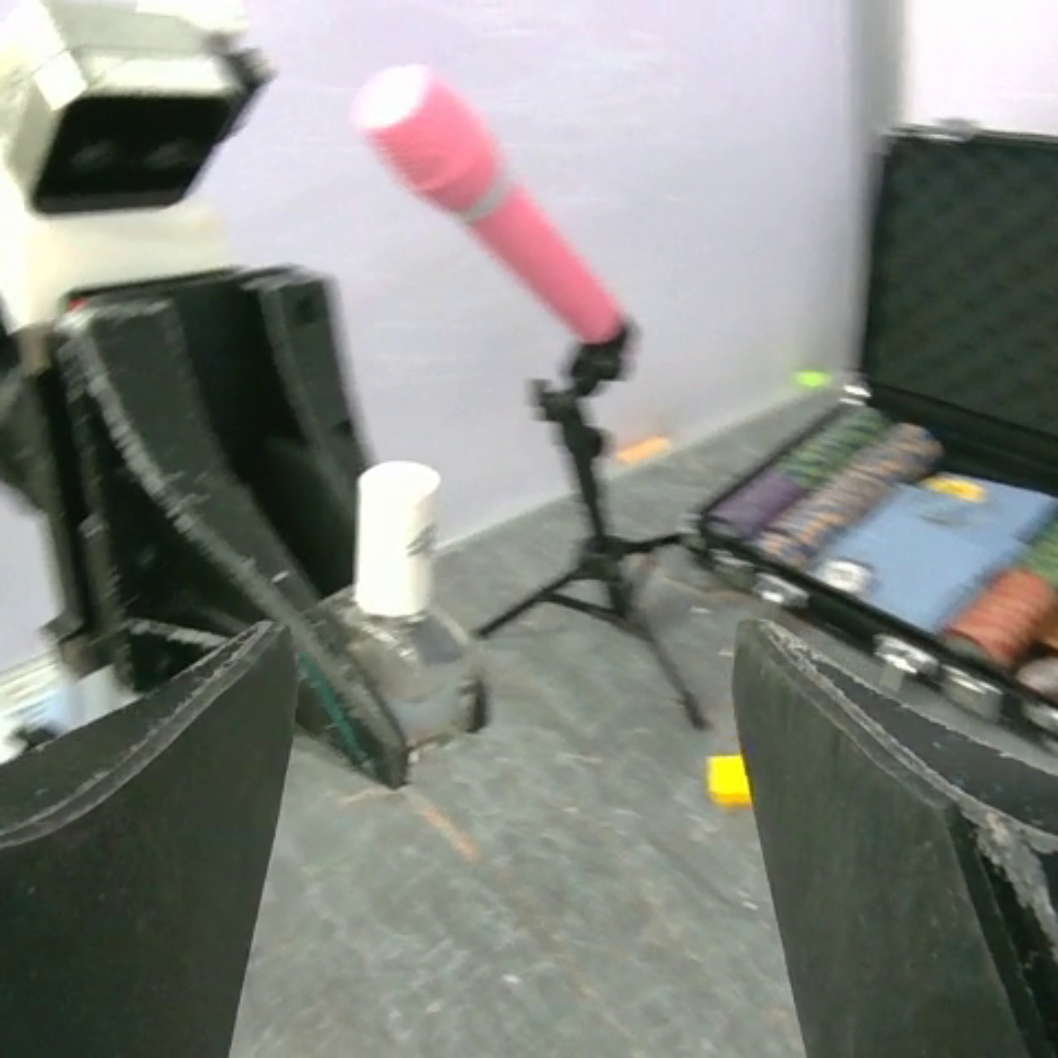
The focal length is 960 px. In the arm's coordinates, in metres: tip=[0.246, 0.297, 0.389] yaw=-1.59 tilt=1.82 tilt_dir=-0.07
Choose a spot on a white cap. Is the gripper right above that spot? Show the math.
White cap: pixel (395, 523)
Spot straight below the gripper: below the picture
Offset right in the picture: about -0.028 m
Offset up in the picture: about 0.047 m
Picture right, in the arm's axes = (cos(yaw), sin(yaw)) = (cos(-1.59), sin(-1.59)) = (-0.019, -1.000)
Picture up, in the arm's axes = (-sin(yaw), cos(yaw)) = (1.000, -0.019)
Move = offset right * picture right + offset up * picture up = -0.028 * (-0.019, -1.000) + 0.047 * (1.000, -0.019) = (0.048, 0.027) m
Target = tip + move = (0.246, 0.297) + (0.048, 0.027) = (0.294, 0.324) m
Distance to move = sqrt(0.048^2 + 0.027^2) = 0.055 m
Lined up (within 0.02 m)? 0.055 >= 0.02, so no
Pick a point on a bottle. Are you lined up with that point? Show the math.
Bottle: pixel (408, 644)
Spot straight below the gripper: below the picture
Offset right in the picture: about -0.033 m
Offset up in the picture: about 0.044 m
Picture right, in the arm's axes = (cos(yaw), sin(yaw)) = (cos(-1.59), sin(-1.59)) = (-0.019, -1.000)
Picture up, in the arm's axes = (-sin(yaw), cos(yaw)) = (1.000, -0.019)
Move = offset right * picture right + offset up * picture up = -0.033 * (-0.019, -1.000) + 0.044 * (1.000, -0.019) = (0.045, 0.032) m
Target = tip + move = (0.246, 0.297) + (0.045, 0.032) = (0.291, 0.329) m
Distance to move = sqrt(0.045^2 + 0.032^2) = 0.055 m
Lined up (within 0.02 m)? 0.055 >= 0.02, so no
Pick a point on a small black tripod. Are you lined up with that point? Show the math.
Small black tripod: pixel (596, 364)
Spot straight below the gripper: below the picture
Offset right in the picture: about 0.009 m
Offset up in the picture: about 0.404 m
Picture right, in the arm's axes = (cos(yaw), sin(yaw)) = (cos(-1.59), sin(-1.59)) = (-0.019, -1.000)
Picture up, in the arm's axes = (-sin(yaw), cos(yaw)) = (1.000, -0.019)
Move = offset right * picture right + offset up * picture up = 0.009 * (-0.019, -1.000) + 0.404 * (1.000, -0.019) = (0.404, -0.017) m
Target = tip + move = (0.246, 0.297) + (0.404, -0.017) = (0.650, 0.280) m
Distance to move = sqrt(0.404^2 + (-0.017)^2) = 0.404 m
Lined up (within 0.02 m)? 0.404 >= 0.02, so no
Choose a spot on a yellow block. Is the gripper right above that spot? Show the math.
Yellow block: pixel (719, 776)
Spot straight below the gripper: below the picture
Offset right in the picture: about 0.042 m
Offset up in the picture: about 0.254 m
Picture right, in the arm's axes = (cos(yaw), sin(yaw)) = (cos(-1.59), sin(-1.59)) = (-0.019, -1.000)
Picture up, in the arm's axes = (-sin(yaw), cos(yaw)) = (1.000, -0.019)
Move = offset right * picture right + offset up * picture up = 0.042 * (-0.019, -1.000) + 0.254 * (1.000, -0.019) = (0.253, -0.047) m
Target = tip + move = (0.246, 0.297) + (0.253, -0.047) = (0.499, 0.250) m
Distance to move = sqrt(0.253^2 + (-0.047)^2) = 0.257 m
Lined up (within 0.02 m)? 0.257 >= 0.02, so no
